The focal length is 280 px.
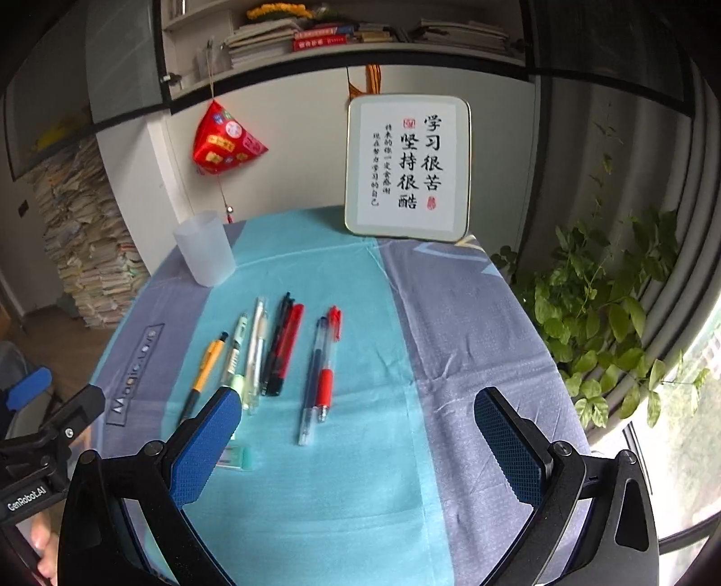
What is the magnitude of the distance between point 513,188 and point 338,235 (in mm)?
628

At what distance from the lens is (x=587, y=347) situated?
436 mm

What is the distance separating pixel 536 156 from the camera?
62.2 cm

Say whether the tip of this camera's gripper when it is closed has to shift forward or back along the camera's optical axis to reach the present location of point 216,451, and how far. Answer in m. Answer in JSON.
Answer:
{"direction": "back", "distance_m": 0.047}

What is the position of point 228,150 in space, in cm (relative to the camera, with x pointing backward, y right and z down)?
(-51.8, -30.1, -36.4)

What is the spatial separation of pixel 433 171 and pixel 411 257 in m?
0.138

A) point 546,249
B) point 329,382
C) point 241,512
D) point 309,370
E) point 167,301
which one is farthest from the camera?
point 546,249

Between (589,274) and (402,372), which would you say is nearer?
(402,372)

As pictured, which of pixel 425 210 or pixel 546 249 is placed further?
pixel 546 249

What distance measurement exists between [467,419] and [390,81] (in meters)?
0.714

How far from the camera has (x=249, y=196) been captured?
70.8cm

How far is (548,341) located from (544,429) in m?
0.372

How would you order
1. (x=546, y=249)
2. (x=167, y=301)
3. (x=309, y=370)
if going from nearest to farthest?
1. (x=309, y=370)
2. (x=167, y=301)
3. (x=546, y=249)

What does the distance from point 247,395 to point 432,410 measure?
16.5 centimetres

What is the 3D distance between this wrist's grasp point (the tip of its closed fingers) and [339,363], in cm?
13.3

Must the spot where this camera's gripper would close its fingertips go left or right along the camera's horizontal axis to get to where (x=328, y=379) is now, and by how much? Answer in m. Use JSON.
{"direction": "left", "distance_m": 0.027}

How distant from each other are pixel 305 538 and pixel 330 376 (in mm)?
143

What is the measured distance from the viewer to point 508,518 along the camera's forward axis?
0.136 m

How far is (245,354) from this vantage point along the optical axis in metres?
0.275

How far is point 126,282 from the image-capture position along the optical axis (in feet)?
3.008

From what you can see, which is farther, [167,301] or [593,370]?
[593,370]

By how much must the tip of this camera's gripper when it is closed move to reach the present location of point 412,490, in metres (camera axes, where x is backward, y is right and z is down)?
(-0.039, 0.039, 0.096)

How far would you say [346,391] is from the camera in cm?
23.6

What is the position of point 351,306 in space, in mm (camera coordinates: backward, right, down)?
(-317, -7, -2)

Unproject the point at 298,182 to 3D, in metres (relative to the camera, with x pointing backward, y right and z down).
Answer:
(-0.691, -0.163, -0.343)

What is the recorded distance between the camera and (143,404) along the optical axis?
0.744 ft

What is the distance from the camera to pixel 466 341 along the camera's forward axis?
10.43 inches
